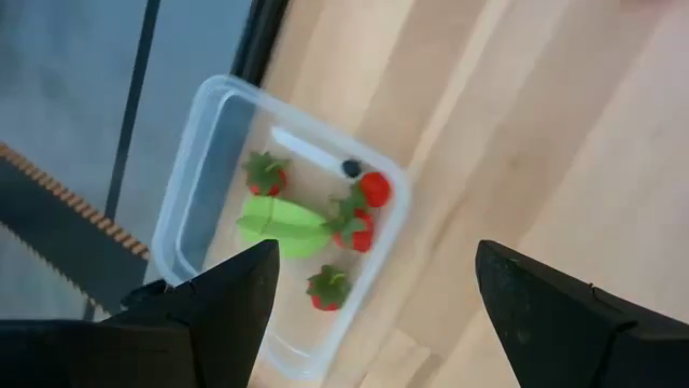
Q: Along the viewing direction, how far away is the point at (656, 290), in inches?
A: I'd estimate 8.1 inches.
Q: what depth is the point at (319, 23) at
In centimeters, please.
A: About 27.3 centimeters from the camera.
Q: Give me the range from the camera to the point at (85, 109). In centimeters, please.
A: 163.4 centimeters or so.
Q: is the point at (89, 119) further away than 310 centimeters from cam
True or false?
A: false
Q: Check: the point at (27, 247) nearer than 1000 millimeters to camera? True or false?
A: false
